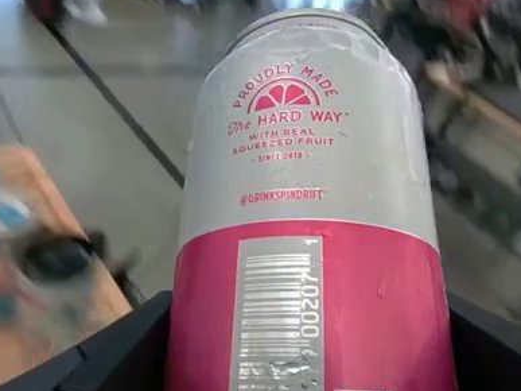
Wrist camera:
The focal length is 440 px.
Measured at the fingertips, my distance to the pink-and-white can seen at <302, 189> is 4 cm.
